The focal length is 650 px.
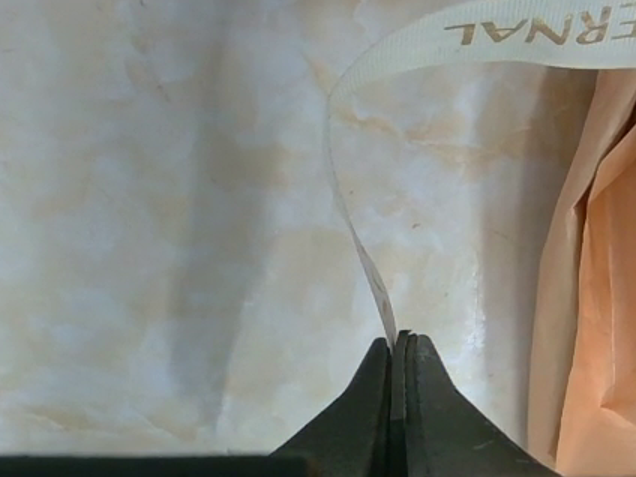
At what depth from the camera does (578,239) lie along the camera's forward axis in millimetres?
183

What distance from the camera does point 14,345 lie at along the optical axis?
0.227 meters

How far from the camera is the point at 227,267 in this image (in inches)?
8.76

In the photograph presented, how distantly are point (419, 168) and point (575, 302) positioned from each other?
0.219ft

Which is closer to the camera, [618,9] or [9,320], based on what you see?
[618,9]

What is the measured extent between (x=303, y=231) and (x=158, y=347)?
2.55 inches

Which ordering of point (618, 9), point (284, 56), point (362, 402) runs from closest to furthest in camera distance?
point (362, 402) < point (618, 9) < point (284, 56)

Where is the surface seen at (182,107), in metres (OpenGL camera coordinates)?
(-0.040, 0.040, -0.205)

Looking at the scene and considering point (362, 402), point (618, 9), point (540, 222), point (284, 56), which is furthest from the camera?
point (540, 222)

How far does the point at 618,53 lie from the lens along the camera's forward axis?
0.137 meters

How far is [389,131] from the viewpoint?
21.0cm

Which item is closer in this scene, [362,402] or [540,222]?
[362,402]

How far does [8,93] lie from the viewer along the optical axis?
20.2cm

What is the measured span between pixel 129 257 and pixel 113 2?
77 millimetres

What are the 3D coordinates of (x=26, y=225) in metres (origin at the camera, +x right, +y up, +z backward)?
(-0.090, 0.004, -0.215)

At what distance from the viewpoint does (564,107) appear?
0.690ft

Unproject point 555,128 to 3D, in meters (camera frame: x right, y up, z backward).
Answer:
(0.081, 0.037, -0.213)

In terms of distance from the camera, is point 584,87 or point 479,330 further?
point 479,330

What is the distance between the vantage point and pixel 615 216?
0.581 feet

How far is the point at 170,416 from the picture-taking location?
24.0 centimetres

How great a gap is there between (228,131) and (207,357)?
80mm

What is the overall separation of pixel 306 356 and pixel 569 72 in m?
0.133

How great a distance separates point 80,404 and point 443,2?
18.2 cm
